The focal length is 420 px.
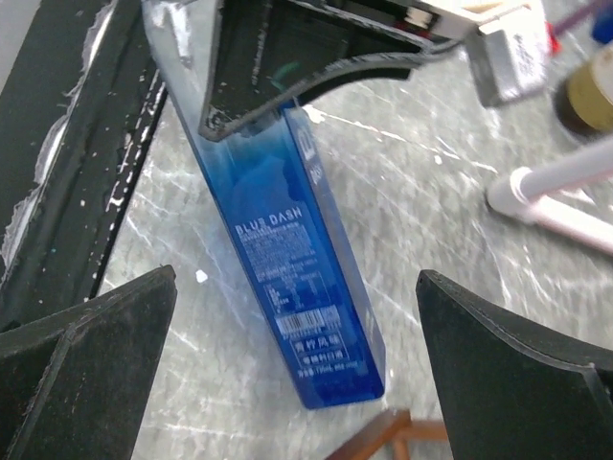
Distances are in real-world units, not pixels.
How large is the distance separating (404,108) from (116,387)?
36.4cm

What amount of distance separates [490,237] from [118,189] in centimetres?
33.8

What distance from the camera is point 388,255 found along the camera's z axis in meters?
0.375

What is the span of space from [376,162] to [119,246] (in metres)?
0.235

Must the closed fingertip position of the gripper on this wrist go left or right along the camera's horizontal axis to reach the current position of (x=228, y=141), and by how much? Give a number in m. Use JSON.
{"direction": "left", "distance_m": 0.039}

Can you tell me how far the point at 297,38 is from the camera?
199 mm

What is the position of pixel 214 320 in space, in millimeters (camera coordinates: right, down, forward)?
(-75, 74, 339)

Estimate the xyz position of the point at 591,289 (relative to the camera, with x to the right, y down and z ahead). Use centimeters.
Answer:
(28.3, 5.9, 40.7)

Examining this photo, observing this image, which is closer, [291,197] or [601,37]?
[291,197]

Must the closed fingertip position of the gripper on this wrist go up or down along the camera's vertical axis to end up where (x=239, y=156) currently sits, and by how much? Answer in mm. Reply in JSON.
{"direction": "up", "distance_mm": 60}

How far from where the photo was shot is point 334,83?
10.59 inches

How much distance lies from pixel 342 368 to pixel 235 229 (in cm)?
11.4

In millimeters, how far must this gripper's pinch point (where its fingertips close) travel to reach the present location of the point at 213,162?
118

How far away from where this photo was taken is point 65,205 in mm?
331

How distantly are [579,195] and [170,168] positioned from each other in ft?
1.323

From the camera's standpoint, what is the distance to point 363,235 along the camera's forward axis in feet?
1.225

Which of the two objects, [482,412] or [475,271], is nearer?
[482,412]

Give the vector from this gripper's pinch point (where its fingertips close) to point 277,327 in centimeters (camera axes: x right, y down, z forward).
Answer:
(-1.4, 4.5, 11.9)

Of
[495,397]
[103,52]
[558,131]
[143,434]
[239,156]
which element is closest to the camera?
[495,397]

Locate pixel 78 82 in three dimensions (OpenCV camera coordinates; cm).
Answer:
(-19.0, -12.3, 34.4)

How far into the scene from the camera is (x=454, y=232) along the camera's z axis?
15.36 inches

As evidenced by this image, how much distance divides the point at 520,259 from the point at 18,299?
0.434 meters

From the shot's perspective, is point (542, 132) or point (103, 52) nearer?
point (103, 52)

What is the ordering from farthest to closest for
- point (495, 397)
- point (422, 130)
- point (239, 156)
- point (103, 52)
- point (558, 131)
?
point (558, 131), point (422, 130), point (103, 52), point (239, 156), point (495, 397)

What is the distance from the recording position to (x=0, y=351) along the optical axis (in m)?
0.076

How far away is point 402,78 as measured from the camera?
0.890 feet

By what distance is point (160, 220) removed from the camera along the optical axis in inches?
13.53
